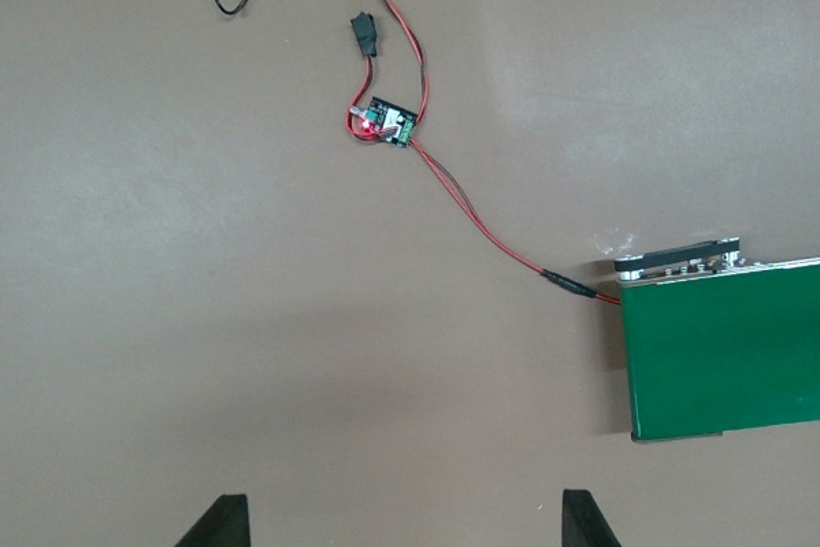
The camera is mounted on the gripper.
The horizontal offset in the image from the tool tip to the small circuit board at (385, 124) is 47 mm to the left.
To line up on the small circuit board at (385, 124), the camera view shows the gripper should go up.
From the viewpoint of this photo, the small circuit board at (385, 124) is 528 mm away.
